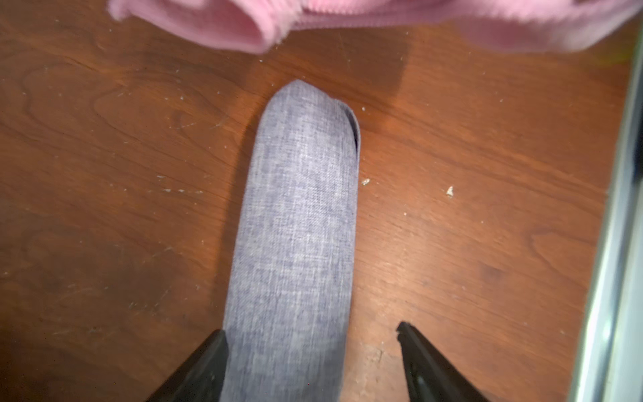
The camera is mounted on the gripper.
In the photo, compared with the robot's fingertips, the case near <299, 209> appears higher.
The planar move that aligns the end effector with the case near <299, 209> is 0.4 inches to the left and 1.4 inches up.
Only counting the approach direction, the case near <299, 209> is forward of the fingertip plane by 1.4 inches.
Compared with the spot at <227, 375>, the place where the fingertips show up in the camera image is higher.
